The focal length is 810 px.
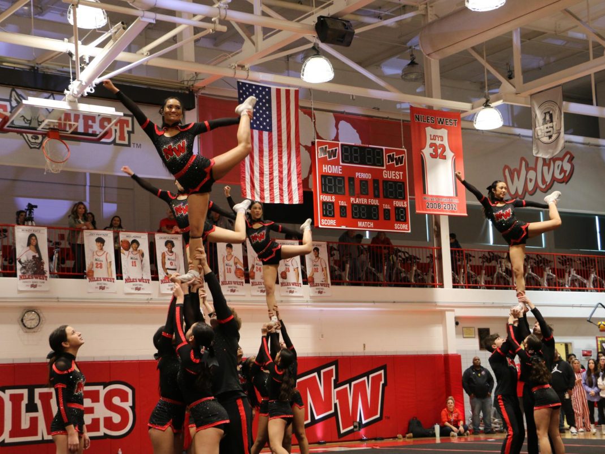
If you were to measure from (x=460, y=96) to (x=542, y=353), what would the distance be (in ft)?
61.1

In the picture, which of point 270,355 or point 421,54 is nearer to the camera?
point 270,355

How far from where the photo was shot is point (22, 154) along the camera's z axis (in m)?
16.8

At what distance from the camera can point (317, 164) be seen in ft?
60.9

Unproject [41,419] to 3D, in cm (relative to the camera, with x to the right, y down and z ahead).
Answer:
(-514, 379, 1597)

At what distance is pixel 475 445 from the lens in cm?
1644

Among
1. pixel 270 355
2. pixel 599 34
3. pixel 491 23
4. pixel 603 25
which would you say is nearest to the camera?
pixel 270 355

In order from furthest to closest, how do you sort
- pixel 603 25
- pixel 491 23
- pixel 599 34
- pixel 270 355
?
pixel 603 25 → pixel 599 34 → pixel 491 23 → pixel 270 355

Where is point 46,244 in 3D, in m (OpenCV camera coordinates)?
(-5.19, 0.35, 16.47)

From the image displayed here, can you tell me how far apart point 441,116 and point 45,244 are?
10.1m

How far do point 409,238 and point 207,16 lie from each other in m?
14.9

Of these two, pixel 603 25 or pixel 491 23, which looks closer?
pixel 491 23

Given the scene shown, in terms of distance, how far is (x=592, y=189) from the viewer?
2494cm

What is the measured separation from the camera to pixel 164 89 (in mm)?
19057

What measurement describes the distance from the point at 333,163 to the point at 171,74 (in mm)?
5576

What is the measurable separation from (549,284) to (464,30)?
10631 mm

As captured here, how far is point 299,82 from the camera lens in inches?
742

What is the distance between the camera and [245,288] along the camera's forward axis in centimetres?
1869

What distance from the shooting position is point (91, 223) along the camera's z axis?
17683 millimetres

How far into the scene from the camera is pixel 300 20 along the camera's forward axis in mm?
19424

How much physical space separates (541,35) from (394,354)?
434 inches

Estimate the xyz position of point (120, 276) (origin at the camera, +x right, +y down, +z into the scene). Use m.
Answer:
(-4.04, 1.09, 17.97)

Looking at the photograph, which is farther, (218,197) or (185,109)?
(218,197)
